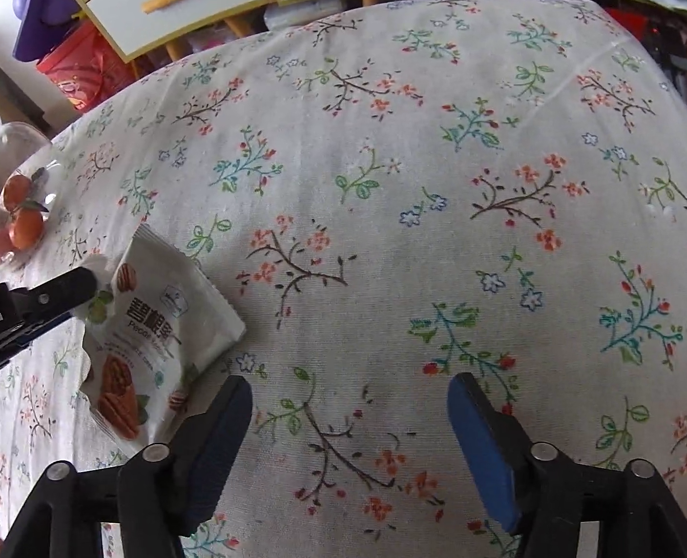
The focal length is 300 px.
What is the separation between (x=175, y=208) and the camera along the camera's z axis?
196 mm

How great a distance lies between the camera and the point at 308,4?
0.529 metres

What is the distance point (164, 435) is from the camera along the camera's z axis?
0.144m

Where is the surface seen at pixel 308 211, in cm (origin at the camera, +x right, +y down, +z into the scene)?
(-1.8, -3.4, 17.1)

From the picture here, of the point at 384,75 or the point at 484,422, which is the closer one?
the point at 484,422

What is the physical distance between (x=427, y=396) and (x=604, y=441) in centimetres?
8.0

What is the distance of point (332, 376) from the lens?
138mm

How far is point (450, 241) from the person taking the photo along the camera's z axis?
5.79 inches

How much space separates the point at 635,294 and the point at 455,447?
106mm

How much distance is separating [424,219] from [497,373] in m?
0.076

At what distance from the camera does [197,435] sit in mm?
78

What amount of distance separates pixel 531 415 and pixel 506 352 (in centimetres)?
2.8

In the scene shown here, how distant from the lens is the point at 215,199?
19.0 centimetres

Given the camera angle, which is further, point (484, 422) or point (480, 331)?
point (480, 331)

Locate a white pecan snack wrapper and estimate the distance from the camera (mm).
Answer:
[155,333], 152 mm

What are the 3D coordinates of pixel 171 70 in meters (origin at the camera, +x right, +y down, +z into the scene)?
(-0.177, -0.213, 0.274)

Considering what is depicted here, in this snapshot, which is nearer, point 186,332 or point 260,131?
point 186,332

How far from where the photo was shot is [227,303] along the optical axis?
0.156 meters
